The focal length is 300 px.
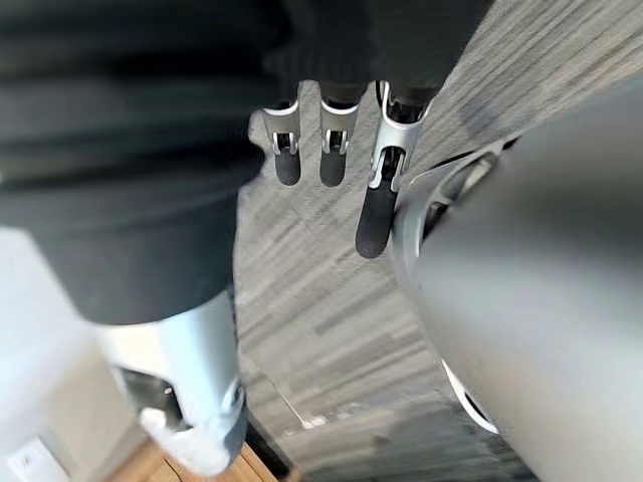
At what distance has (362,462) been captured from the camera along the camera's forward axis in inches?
32.84

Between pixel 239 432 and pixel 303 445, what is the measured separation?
36.73 inches

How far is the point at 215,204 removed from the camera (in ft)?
0.201

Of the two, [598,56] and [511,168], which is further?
[598,56]

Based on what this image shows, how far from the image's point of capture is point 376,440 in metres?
0.789

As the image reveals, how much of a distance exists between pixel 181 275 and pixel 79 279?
0.067ft

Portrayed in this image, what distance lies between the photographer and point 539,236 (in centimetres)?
6.6

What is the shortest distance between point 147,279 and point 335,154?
125 mm

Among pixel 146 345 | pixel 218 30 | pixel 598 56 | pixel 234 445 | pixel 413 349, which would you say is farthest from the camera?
pixel 413 349

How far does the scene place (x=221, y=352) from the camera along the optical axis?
0.299ft

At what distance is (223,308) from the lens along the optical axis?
0.290ft

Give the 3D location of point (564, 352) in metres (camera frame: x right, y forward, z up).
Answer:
(0.048, 0.058, -0.019)

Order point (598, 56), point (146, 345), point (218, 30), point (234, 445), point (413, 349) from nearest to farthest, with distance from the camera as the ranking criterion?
point (218, 30)
point (146, 345)
point (234, 445)
point (598, 56)
point (413, 349)

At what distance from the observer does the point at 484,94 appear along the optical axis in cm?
45.2

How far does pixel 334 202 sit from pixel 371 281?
177 millimetres

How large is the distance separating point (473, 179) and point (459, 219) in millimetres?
13

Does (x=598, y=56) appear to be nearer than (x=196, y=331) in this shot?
No

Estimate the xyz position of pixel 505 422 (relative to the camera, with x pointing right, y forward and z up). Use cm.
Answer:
(4.9, 7.6, -4.3)

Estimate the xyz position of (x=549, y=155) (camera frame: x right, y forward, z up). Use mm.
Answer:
(57, 74, 24)

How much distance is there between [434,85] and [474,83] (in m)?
0.474

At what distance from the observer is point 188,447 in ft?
0.327

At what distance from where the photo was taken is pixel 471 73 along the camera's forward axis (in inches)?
17.70

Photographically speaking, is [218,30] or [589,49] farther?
[589,49]
